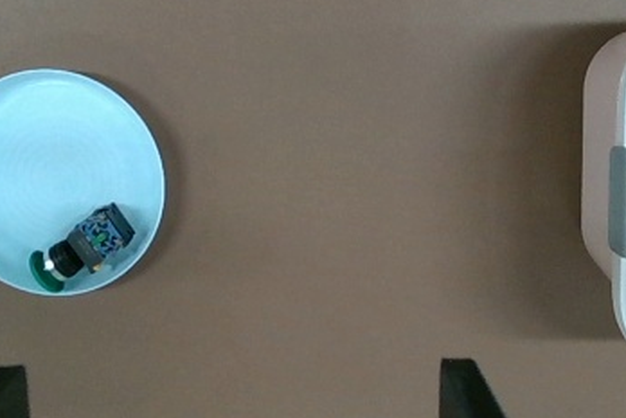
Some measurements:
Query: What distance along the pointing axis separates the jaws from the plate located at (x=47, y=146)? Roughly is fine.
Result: about 407 mm
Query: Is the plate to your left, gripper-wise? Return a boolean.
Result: true
